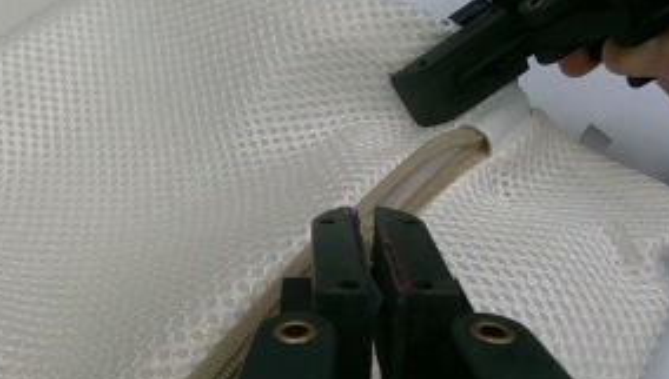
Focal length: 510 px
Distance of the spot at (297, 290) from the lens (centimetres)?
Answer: 8.6
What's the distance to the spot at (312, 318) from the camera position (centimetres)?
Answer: 7.1
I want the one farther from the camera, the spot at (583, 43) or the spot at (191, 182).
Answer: spot at (191, 182)
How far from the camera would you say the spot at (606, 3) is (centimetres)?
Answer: 13.9
